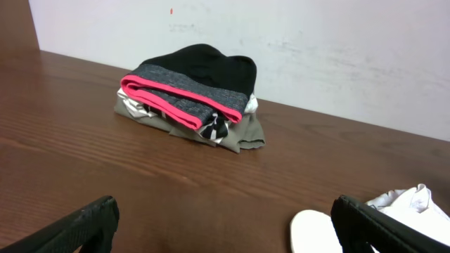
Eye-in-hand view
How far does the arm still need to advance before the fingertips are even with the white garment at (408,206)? about 15 cm
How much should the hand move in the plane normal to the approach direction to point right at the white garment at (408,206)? 24 cm right, 16 cm down
